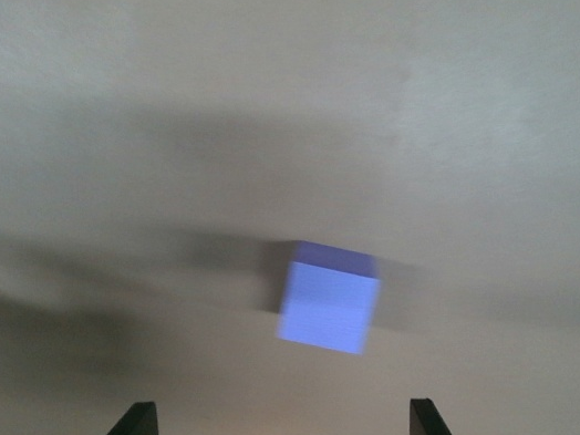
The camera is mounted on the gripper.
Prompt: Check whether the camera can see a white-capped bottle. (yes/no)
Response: No.

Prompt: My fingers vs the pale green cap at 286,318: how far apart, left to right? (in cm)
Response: This photo doesn't show any pale green cap.

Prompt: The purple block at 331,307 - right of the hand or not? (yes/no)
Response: Yes.

